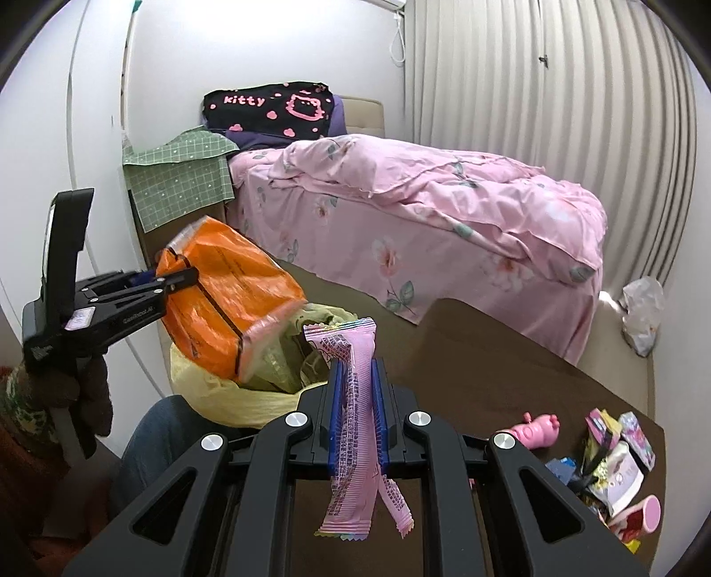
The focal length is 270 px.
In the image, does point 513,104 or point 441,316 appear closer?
point 441,316

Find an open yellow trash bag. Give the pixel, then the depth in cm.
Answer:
(231, 395), 24.6 cm

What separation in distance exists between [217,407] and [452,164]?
82.0cm

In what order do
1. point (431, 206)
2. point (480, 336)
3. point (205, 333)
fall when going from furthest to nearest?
1. point (431, 206)
2. point (480, 336)
3. point (205, 333)

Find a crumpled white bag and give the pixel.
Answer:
(640,311)

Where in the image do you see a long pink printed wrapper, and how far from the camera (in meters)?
[351, 444], 0.091 meters

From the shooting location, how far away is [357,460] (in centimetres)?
8.8

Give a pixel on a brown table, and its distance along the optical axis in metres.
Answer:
(489,364), 0.334 metres

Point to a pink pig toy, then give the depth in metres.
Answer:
(533, 426), 0.230 metres

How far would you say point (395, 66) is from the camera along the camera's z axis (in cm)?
202.5

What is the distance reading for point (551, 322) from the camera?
1.359 ft

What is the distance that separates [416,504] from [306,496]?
9.7cm

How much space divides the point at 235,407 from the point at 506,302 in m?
0.488

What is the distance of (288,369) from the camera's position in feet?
1.408

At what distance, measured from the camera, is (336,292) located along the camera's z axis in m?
0.952

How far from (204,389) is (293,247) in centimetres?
89.9

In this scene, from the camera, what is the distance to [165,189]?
1.161m

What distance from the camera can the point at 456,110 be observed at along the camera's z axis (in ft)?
6.290

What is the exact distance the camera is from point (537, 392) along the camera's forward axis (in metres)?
0.297

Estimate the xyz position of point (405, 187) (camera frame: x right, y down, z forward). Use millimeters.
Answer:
(115, -258, 601)

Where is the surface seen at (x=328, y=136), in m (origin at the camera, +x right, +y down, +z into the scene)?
(-0.213, -1.239, 1.834)

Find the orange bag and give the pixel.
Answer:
[222,293]

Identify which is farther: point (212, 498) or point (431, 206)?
point (431, 206)
